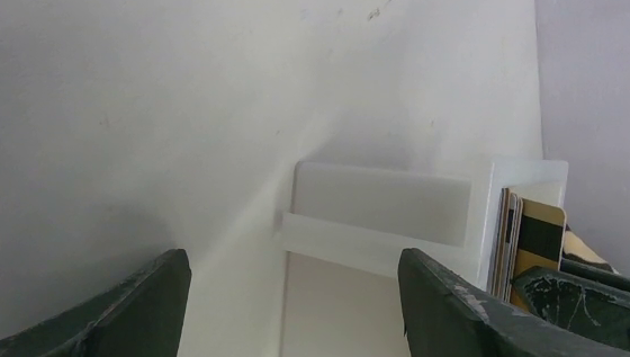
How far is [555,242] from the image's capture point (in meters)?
0.165

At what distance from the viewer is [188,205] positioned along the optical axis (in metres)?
0.150

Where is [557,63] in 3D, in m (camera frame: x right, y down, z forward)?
(0.227, -0.107, 0.466)

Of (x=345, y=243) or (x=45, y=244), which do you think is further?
(x=345, y=243)

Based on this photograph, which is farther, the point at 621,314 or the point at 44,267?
the point at 621,314

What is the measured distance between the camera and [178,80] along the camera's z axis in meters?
0.141

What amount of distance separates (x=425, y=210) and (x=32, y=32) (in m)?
0.121

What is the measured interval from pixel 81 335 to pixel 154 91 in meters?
0.075

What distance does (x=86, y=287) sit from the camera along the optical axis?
0.124 m

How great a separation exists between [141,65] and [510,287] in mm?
137

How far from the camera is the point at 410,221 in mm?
163

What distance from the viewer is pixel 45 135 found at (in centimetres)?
11.2

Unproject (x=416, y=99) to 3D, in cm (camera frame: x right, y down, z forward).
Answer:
(5.6, -4.3, 27.1)

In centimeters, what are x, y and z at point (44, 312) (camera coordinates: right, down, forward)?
(-6.7, 3.3, 11.6)

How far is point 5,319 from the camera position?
10.9 cm

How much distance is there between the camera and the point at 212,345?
0.539ft

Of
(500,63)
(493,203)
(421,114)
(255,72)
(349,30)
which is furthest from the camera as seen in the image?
(500,63)

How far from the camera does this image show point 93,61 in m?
0.120

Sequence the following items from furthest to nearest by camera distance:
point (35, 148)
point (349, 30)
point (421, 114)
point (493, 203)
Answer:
1. point (421, 114)
2. point (349, 30)
3. point (493, 203)
4. point (35, 148)

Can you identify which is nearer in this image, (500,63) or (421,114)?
(421,114)

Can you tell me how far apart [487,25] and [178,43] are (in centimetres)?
27.0

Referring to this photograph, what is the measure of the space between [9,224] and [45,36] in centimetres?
4.4

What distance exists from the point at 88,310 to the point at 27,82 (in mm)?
54
